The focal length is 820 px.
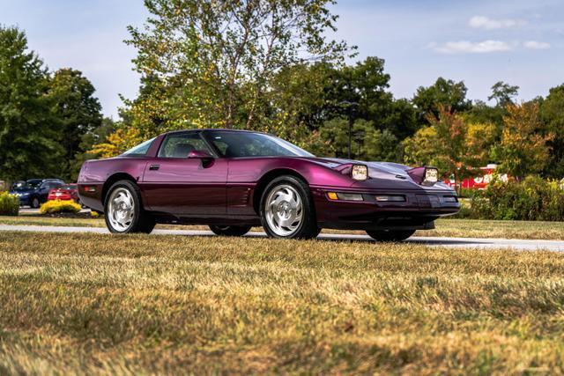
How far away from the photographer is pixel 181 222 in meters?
10.7

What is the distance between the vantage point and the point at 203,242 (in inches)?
351

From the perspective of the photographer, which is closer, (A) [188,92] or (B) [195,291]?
(B) [195,291]

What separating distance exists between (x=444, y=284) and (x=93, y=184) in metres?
7.64

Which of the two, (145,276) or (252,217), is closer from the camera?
(145,276)

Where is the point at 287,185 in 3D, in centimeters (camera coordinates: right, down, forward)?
(7, -3, 948)

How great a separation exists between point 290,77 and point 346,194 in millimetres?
15157

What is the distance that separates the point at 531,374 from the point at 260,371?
891 mm

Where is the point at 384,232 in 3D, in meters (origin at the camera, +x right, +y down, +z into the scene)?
(1.36, 0.58, 10.82)

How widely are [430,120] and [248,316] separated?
47.4m

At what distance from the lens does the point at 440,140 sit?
4762cm

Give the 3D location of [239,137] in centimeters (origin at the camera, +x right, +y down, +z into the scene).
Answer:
(-55, -65, 1062)

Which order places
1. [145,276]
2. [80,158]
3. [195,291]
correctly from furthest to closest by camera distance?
[80,158]
[145,276]
[195,291]

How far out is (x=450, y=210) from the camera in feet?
32.4

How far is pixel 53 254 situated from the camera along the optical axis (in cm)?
747

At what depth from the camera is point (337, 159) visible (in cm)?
983

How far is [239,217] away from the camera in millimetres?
9977

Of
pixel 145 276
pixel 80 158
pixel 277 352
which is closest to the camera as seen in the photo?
pixel 277 352

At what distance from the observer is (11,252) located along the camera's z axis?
25.2 feet

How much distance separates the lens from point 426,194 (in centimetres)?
956

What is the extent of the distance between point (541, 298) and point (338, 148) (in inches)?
2528

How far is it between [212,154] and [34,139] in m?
36.6

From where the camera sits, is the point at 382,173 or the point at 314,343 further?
the point at 382,173
